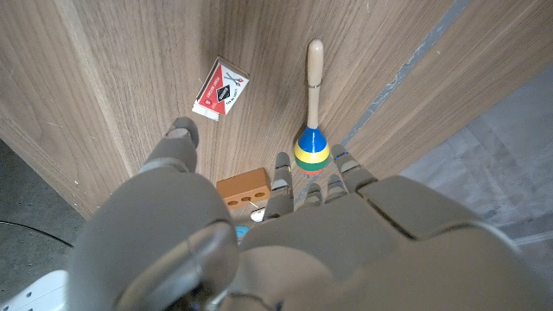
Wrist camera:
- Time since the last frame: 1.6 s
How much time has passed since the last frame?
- 1.6 s
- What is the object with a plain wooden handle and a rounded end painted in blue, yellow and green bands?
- It looks like a toy maraca.
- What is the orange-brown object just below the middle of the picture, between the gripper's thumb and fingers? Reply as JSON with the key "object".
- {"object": "small brick-like block with holes"}
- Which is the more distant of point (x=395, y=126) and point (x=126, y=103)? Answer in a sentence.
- Point (x=395, y=126) is deeper.
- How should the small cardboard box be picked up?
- Grip it gently by its sides, without crushing it.
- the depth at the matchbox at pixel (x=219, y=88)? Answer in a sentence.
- Its depth is about 20.8 cm.
